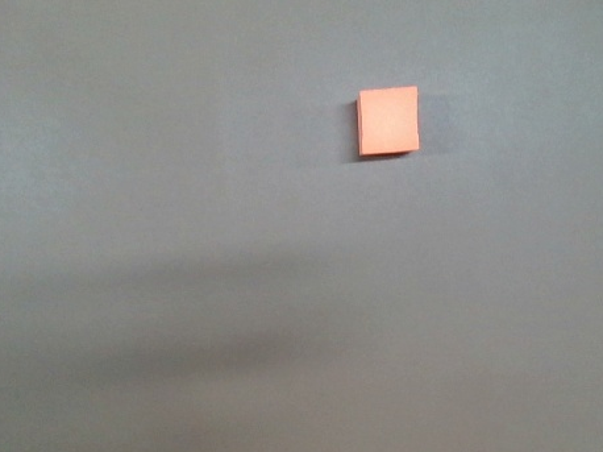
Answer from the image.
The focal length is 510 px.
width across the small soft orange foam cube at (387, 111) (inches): 2.4
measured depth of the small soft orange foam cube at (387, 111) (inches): 20.9
